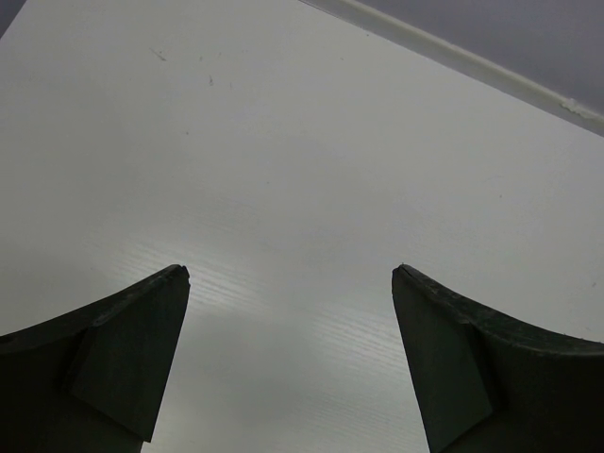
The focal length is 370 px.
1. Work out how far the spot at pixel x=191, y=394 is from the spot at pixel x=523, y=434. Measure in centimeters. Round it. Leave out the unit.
28
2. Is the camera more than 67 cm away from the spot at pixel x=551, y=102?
No.
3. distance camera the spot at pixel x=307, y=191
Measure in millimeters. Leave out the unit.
358
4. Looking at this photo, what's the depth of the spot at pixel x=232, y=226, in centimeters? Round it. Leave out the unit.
34
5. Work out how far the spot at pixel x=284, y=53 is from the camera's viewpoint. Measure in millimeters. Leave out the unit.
388
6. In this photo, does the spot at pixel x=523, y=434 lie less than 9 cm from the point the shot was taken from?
Yes.
